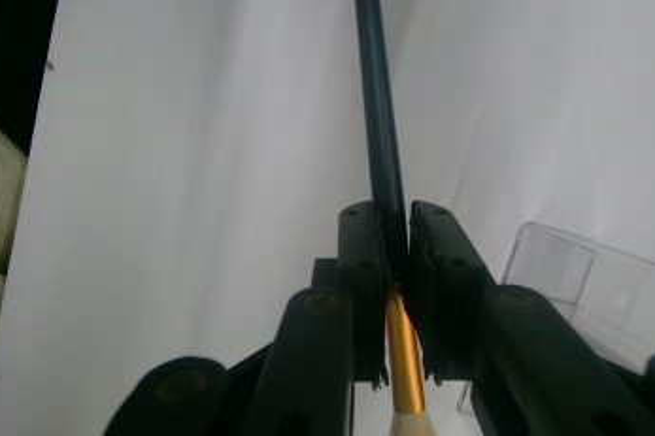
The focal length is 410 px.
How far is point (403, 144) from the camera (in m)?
0.212
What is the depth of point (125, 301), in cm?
19.5
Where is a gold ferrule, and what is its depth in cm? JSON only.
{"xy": [403, 342], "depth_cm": 9.2}
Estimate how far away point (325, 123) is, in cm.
20.1
